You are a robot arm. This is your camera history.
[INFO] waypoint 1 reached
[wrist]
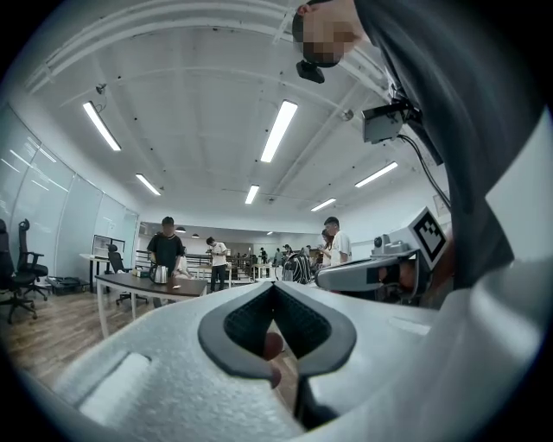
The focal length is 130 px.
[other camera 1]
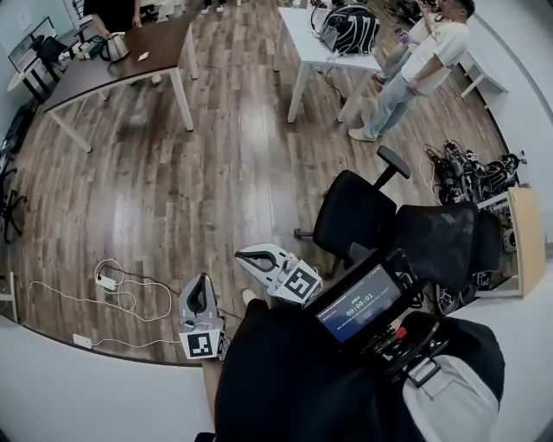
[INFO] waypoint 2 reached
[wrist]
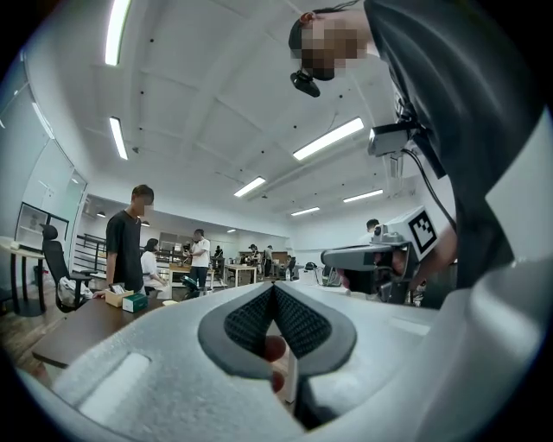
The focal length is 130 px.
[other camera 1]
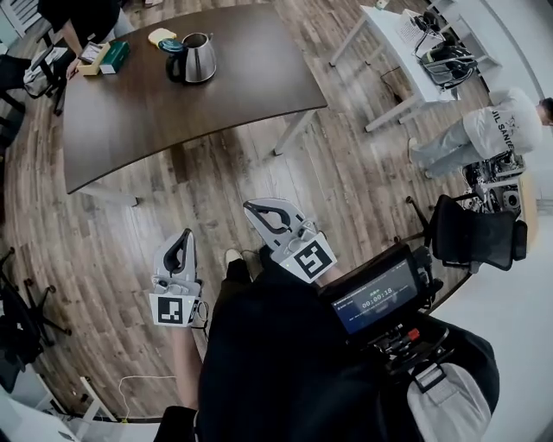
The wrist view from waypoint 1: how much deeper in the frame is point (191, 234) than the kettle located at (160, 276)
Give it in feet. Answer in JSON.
{"result_ft": 16.6}
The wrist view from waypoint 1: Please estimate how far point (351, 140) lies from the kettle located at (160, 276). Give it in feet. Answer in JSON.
{"result_ft": 13.5}
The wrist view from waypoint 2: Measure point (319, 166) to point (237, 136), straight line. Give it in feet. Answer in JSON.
{"result_ft": 7.3}
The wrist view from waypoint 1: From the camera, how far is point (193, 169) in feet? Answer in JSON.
{"result_ft": 12.6}
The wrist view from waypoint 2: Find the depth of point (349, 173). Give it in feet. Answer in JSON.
{"result_ft": 11.5}
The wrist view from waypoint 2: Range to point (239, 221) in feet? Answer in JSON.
{"result_ft": 16.5}
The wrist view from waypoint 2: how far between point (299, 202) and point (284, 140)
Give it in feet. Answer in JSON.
{"result_ft": 9.9}
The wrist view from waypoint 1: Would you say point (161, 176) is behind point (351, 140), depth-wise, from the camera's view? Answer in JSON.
{"result": true}
